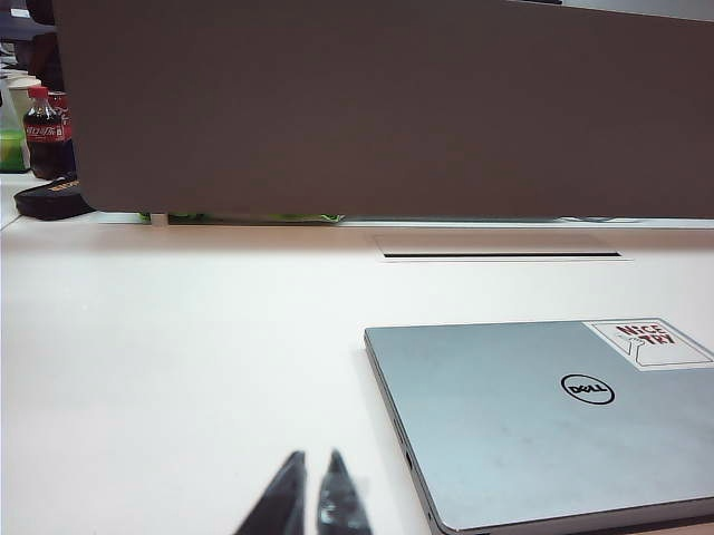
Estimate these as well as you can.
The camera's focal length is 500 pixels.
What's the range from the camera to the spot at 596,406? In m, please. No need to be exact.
0.39 m
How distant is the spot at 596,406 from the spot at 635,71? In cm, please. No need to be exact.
62 cm
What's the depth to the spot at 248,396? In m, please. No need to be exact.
0.40 m
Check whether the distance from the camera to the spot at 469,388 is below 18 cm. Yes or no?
no
